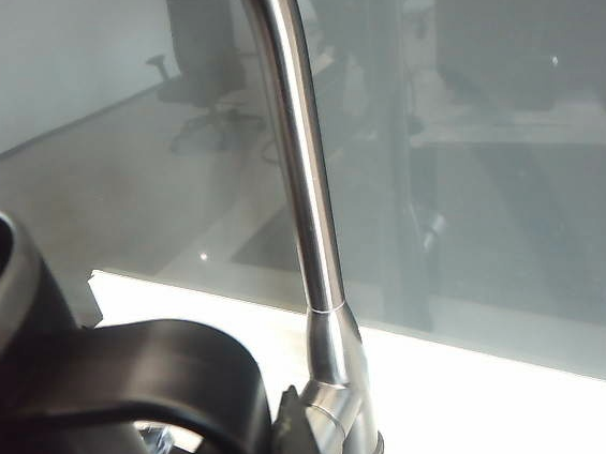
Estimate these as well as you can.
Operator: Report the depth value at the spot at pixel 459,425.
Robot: 37.5 centimetres
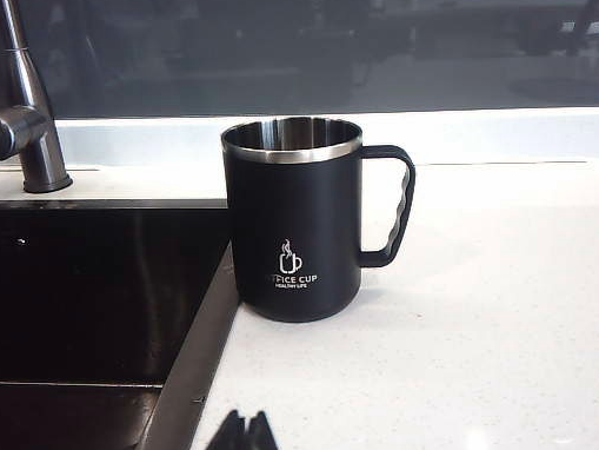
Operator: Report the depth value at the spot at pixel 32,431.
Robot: 52.3 centimetres
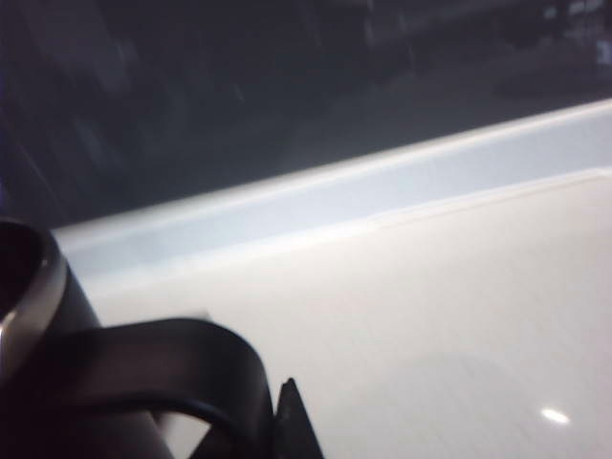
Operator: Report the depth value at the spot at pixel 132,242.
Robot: 44.4 centimetres
